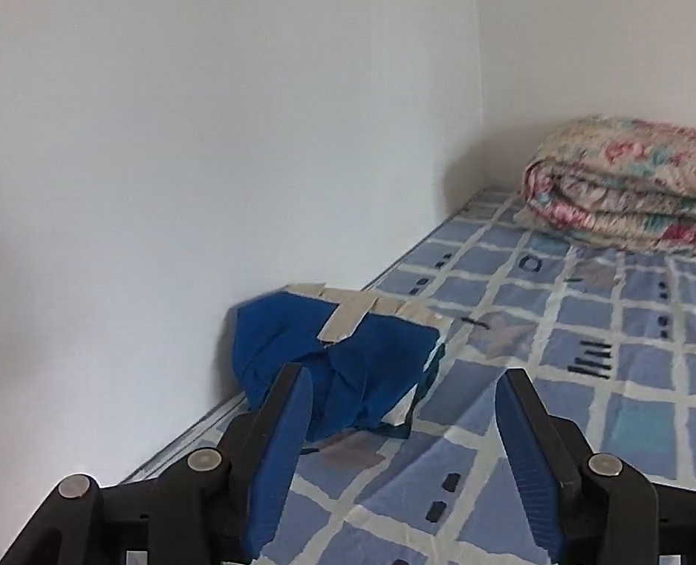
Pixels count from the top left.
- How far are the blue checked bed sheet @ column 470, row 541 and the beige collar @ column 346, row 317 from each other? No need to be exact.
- 17 in.
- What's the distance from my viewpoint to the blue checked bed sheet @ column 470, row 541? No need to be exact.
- 20 in.
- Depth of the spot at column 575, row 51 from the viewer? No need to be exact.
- 55 in.
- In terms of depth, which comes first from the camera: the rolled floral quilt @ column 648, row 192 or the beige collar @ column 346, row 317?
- The beige collar.
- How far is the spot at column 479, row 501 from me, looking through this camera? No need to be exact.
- 22 in.
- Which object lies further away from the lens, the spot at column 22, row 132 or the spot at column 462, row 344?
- The spot at column 462, row 344.
